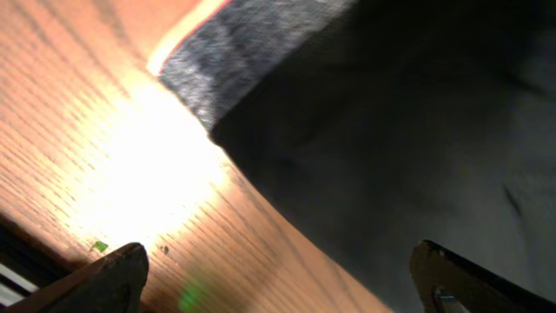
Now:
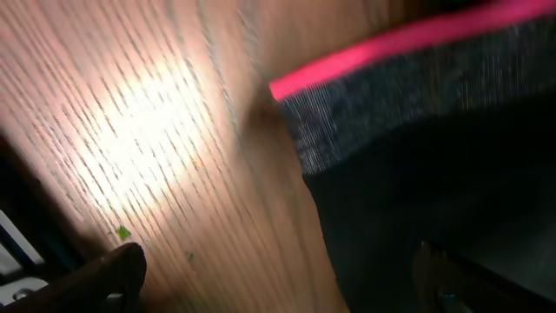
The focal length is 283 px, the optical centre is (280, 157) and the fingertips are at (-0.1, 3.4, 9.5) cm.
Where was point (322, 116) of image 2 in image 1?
[193, 75]
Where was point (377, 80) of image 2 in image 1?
[234, 20]
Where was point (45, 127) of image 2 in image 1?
out of view
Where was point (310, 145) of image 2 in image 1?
[197, 105]
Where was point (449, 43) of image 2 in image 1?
out of view
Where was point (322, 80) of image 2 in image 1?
[182, 41]
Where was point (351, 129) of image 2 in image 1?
[229, 77]
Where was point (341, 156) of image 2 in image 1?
[230, 104]
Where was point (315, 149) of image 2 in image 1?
[202, 108]
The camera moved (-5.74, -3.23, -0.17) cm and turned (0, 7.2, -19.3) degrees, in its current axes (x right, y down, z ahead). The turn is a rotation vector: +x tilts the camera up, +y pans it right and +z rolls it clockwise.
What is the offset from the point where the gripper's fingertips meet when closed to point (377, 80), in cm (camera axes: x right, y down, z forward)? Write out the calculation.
In image 1: (234, 20)
Lens distortion: small
Corrected for the turn = (234, 20) rotated by (0, -7.2, 19.3) degrees = (247, 4)
Parallax in x = 247 - 377 = -130 px
Pixels from centre = 247 - 280 = -33 px
Depth = (focal length * move right - pixels from centre * move ahead) / parallax = (283 * (-5.74) - (-33) * (-0.17)) / (-130) = (-1624.42 - 5.61) / (-130) = -1630.03 / (-130) = 12.5 cm
Right of the camera = (x - centre x) * depth / focal length = (377 - 280) * 12.5 / 283 = 4.3 cm
Down from the camera = (y - centre y) * depth / focal length = (80 - 157) * 12.5 / 283 = -3.4 cm
Offset = (right, down, depth) - fingertips = (4.3, -3.4, 12.5) - (-0.1, 3.4, 9.5) = (4.4, -6.8, 3.0) cm
Between the fingers? no
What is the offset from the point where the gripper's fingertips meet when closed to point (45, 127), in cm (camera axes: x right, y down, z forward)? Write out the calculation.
In image 1: out of view, so can't triangulate
Estimated depth: about 14.3 cm
Right of the camera = (x - centre x) * depth / focal length = (45 - 280) * 14.3 / 283 = -11.9 cm
Down from the camera = (y - centre y) * depth / focal length = (127 - 157) * 14.3 / 283 = -1.5 cm
Offset = (right, down, depth) - fingertips = (-11.9, -1.5, 14.3) - (-0.1, 3.4, 9.5) = (-11.8, -4.9, 4.8) cm
Between the fingers? no
